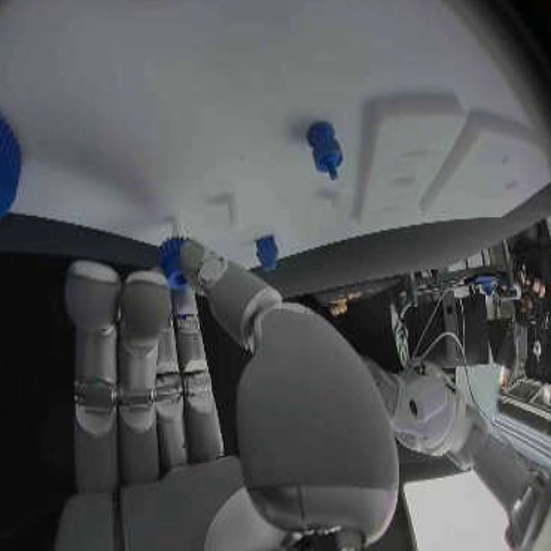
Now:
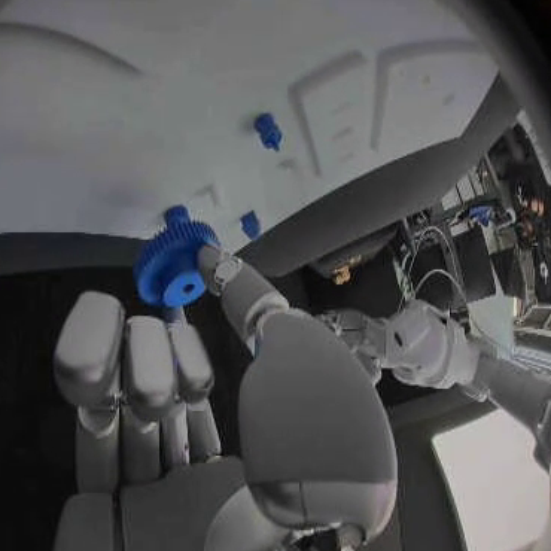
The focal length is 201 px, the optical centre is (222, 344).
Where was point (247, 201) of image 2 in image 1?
[269, 224]
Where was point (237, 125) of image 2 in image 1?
[284, 127]
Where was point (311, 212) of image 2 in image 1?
[332, 249]
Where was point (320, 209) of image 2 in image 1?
[342, 248]
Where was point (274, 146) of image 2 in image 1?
[331, 170]
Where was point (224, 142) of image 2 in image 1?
[261, 143]
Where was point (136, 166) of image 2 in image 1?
[131, 145]
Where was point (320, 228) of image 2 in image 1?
[335, 266]
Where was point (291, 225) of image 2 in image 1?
[307, 257]
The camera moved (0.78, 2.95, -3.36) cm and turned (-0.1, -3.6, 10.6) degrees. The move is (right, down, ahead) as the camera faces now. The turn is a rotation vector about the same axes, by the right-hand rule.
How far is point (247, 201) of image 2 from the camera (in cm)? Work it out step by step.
Match in image 1: (269, 224)
Lens distortion: too large to triangulate
Depth by eye ≈ 18.6 cm
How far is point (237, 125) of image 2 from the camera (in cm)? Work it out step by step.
Match in image 1: (284, 127)
Lens distortion: too large to triangulate
Depth by eye ≈ 9.8 cm
